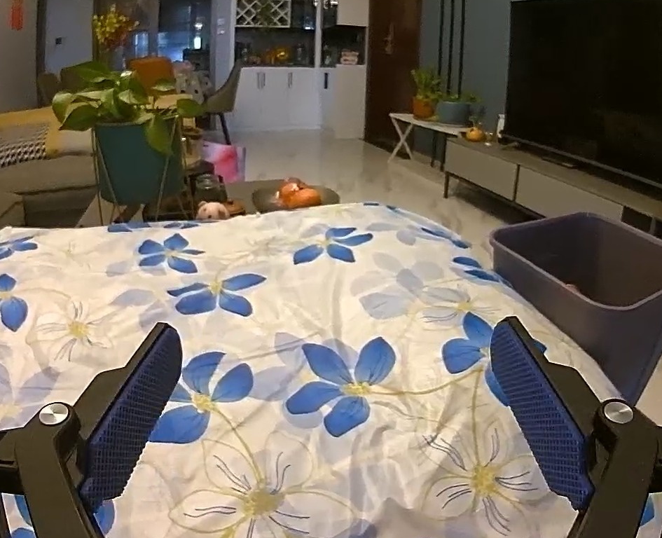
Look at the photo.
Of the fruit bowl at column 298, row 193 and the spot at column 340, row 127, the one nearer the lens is the fruit bowl at column 298, row 193.
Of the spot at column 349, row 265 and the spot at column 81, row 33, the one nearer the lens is the spot at column 349, row 265.
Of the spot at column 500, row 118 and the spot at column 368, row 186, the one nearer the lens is the spot at column 500, row 118.
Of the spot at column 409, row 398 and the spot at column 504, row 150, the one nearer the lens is the spot at column 409, row 398.
